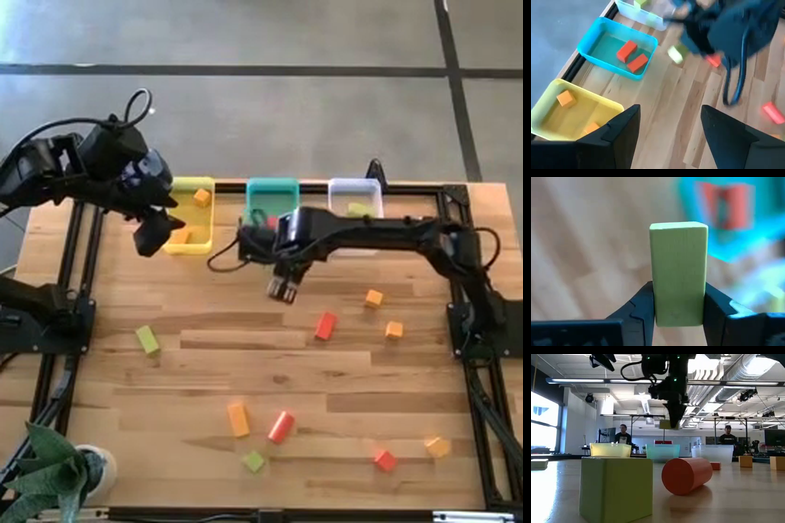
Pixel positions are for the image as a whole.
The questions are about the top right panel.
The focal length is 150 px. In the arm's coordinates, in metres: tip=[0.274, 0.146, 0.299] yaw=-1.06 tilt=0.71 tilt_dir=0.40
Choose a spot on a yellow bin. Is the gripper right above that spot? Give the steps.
Yellow bin: at (565, 112)
Spot straight below the gripper: (652, 134)
Gap right in the image ≈ -0.229 m
Gap up in the image ≈ 0.052 m
Image right, in the arm's axes = (cos(yaw), sin(yaw)) = (cos(-1.06), sin(-1.06)) = (0.489, -0.872)
Image up, in the arm's axes = (-sin(yaw), cos(yaw)) = (0.872, 0.489)
Move = gap right × image right + gap up × image up = -0.229 × (0.489, -0.872) + 0.052 × (0.872, 0.489) = (-0.067, 0.225) m
Target = tip + move = (0.274, 0.146) + (-0.067, 0.225) = (0.207, 0.371) m
Length of the move = √((-0.067)² + 0.225²) = 0.235 m
Lined up (within 0.02 m)? 0.235 ≥ 0.02, so no
